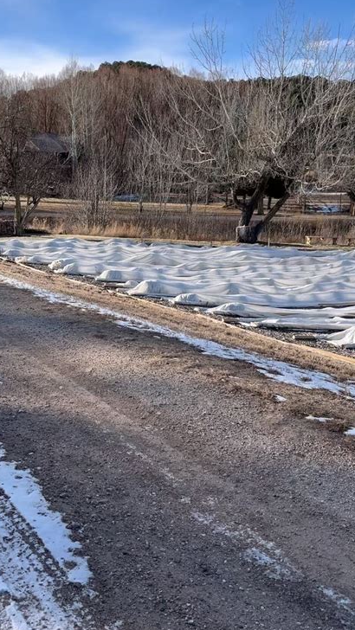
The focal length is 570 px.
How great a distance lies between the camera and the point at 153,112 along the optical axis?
3810 centimetres

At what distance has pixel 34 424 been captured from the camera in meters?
3.65

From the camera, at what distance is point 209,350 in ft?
18.4

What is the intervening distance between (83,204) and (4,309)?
13080 mm

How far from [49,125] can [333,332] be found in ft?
169

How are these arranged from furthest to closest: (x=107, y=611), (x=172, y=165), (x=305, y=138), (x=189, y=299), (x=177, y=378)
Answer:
(x=172, y=165), (x=305, y=138), (x=189, y=299), (x=177, y=378), (x=107, y=611)

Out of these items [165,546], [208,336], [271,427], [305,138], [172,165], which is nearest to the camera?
[165,546]

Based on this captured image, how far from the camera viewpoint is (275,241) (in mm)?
19079

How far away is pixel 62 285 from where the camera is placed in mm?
9013

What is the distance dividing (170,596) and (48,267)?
935 centimetres

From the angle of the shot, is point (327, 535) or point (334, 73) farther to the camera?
point (334, 73)

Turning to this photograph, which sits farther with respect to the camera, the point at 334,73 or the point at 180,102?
the point at 180,102

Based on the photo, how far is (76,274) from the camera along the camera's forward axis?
10.3 m

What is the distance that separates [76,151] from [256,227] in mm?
27327

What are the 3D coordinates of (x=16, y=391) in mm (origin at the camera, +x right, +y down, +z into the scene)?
(-1196, 570, 4204)

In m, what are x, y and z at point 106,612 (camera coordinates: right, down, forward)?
(-0.26, 1.09, 2.06)

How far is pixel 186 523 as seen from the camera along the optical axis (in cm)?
267

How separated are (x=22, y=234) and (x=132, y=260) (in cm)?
749

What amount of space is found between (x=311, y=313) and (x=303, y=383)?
9.48ft

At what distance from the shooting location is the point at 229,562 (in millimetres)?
2392

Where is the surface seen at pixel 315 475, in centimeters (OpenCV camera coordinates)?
(78, 91, 322)

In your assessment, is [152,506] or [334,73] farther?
[334,73]

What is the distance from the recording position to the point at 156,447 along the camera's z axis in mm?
3436
